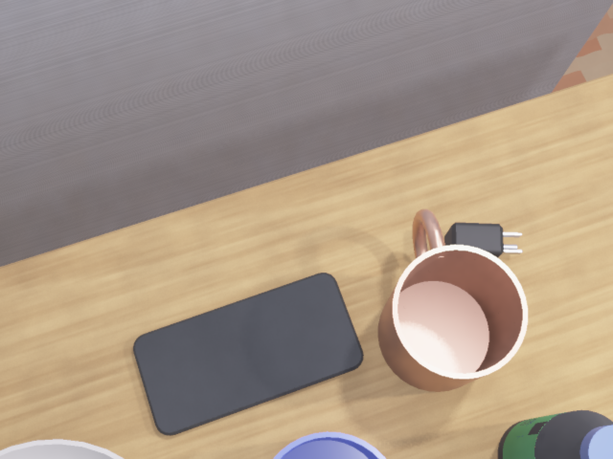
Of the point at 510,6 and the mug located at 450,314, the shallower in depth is the mug located at 450,314.
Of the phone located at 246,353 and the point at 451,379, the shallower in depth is the point at 451,379.
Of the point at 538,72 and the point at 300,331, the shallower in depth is the point at 300,331.
